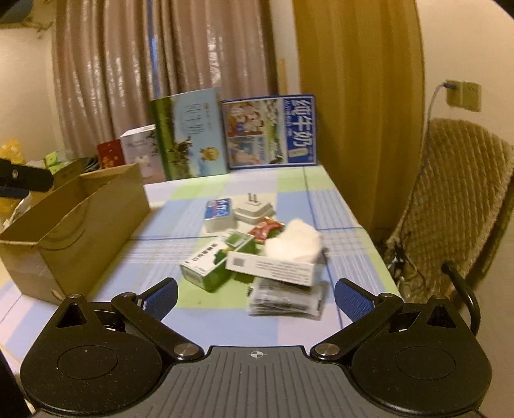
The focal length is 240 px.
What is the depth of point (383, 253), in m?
0.775
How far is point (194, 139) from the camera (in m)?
0.681
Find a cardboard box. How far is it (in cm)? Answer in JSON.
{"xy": [56, 251], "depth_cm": 25.9}
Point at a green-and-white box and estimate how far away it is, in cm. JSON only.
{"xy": [204, 269], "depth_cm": 32.3}
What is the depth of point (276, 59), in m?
1.283
